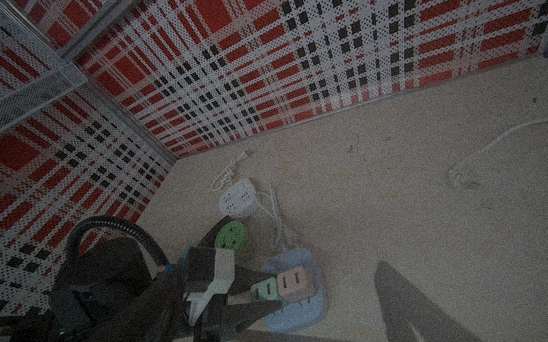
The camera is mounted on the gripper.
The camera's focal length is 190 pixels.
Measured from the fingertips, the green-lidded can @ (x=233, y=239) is 29.6 centimeters away.
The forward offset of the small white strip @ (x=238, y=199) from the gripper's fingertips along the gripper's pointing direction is 31.8 centimeters.
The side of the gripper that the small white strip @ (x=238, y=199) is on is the left.
